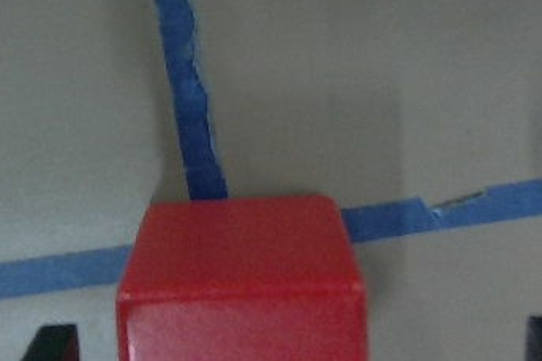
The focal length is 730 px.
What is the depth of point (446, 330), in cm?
19.6
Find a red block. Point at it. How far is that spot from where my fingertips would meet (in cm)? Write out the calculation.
Where the fingertips would meet: pixel (297, 336), depth ≈ 16.0 cm
Red block: pixel (240, 323), depth ≈ 14.3 cm
Ahead = object depth − fingertip depth = 14.3 − 16.0 = -1.7 cm
Right of the fingertips ≈ -1.2 cm
Down from the fingertips ≈ -0.9 cm
Straight-line distance = √(ahead² + right² + down²) = √((-1.7)² + (-1.2)² + (-0.9)²) = 2.3 cm
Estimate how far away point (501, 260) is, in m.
0.192
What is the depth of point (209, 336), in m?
0.143
